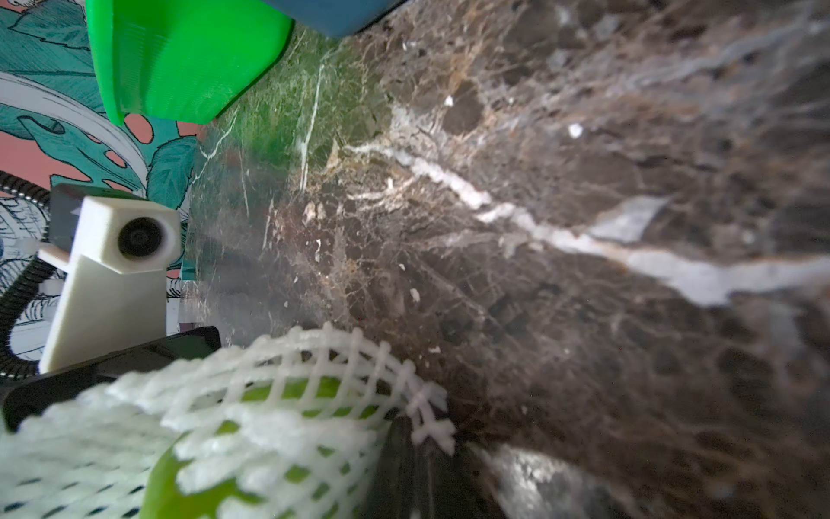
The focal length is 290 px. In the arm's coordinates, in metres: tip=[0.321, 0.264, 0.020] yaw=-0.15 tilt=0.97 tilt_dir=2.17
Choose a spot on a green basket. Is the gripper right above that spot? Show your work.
Green basket: pixel (180, 55)
Spot straight below the gripper: (412, 432)
Offset right in the picture ≈ -0.169 m
Offset up in the picture ≈ 0.205 m
Picture right, in the arm's axes = (cos(yaw), sin(yaw)) = (cos(-0.15), sin(-0.15)) = (0.989, -0.149)
Picture up, in the arm's axes = (-sin(yaw), cos(yaw)) = (0.149, 0.989)
Move = offset right * picture right + offset up * picture up = -0.169 * (0.989, -0.149) + 0.205 * (0.149, 0.989) = (-0.137, 0.228) m
Target = tip + move = (0.321, 0.264) + (-0.137, 0.228) = (0.184, 0.492) m
Length of the move = sqrt((-0.137)^2 + 0.228^2) = 0.266 m
Lined up (within 0.02 m)? 0.266 >= 0.02, so no
